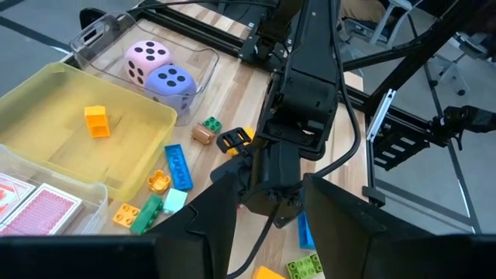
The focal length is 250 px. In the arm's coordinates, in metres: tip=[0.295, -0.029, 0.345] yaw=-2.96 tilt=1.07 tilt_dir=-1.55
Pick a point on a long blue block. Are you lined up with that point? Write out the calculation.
Long blue block: pixel (174, 155)
Spot straight below the gripper: below the image
Gap right in the image ≈ -0.067 m
Gap up in the image ≈ 0.240 m
Image right, in the arm's axes = (cos(yaw), sin(yaw)) = (cos(-2.96), sin(-2.96)) = (-0.984, -0.181)
Image up, in the arm's axes = (-sin(yaw), cos(yaw)) = (0.181, -0.984)
Move = gap right × image right + gap up × image up = -0.067 × (-0.984, -0.181) + 0.240 × (0.181, -0.984) = (0.109, -0.224) m
New position = tip + move = (0.295, -0.029) + (0.109, -0.224) = (0.404, -0.253) m
Length of the move = √(0.109² + (-0.224)²) = 0.249 m
Lined up (within 0.02 m)? 0.249 ≥ 0.02, so no
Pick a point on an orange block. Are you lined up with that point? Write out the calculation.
Orange block: pixel (126, 214)
Spot straight below the gripper: below the image
Gap right in the image ≈ -0.119 m
Gap up in the image ≈ 0.112 m
Image right, in the arm's axes = (cos(yaw), sin(yaw)) = (cos(-2.96), sin(-2.96)) = (-0.984, -0.181)
Image up, in the arm's axes = (-sin(yaw), cos(yaw)) = (0.181, -0.984)
Move = gap right × image right + gap up × image up = -0.119 × (-0.984, -0.181) + 0.112 × (0.181, -0.984) = (0.137, -0.089) m
New position = tip + move = (0.295, -0.029) + (0.137, -0.089) = (0.432, -0.118) m
Length of the move = √(0.137² + (-0.089)²) = 0.163 m
Lined up (within 0.02 m)? 0.163 ≥ 0.02, so no
